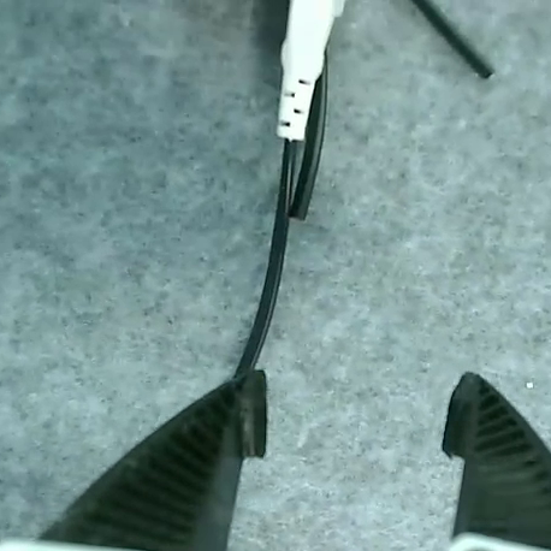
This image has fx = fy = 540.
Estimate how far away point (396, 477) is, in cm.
17.8
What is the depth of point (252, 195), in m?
0.16
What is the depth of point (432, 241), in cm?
16.3
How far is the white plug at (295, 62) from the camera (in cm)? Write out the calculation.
Actual span ≈ 1.0 cm
Edge pixels: (281, 58), (321, 70)
Apparent span = √((321 - 281)² + (70 - 58)²) = 42 px
Distance from the camera = focal length · actual span / apparent span = 540 · 1.0 / 42 = 12.9 cm
